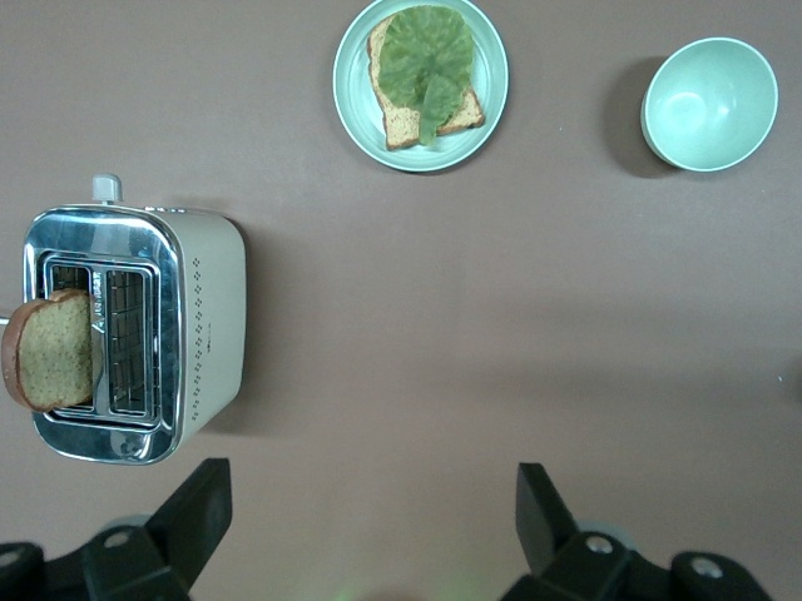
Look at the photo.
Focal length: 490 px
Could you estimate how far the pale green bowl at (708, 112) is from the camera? Around 0.549 meters.
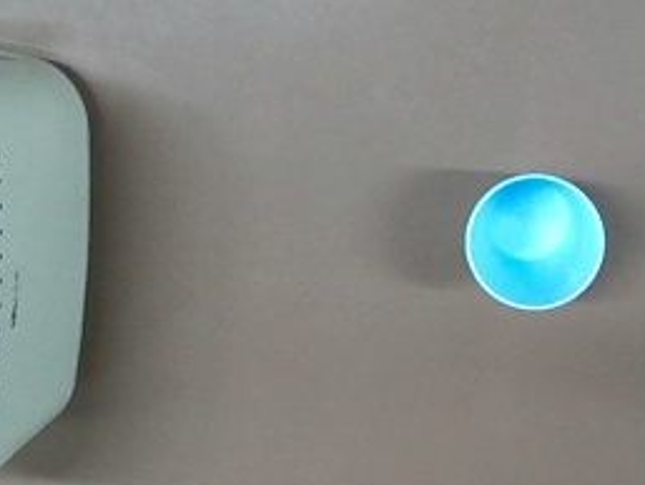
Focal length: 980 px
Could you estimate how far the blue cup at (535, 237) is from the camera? Around 0.621 meters.
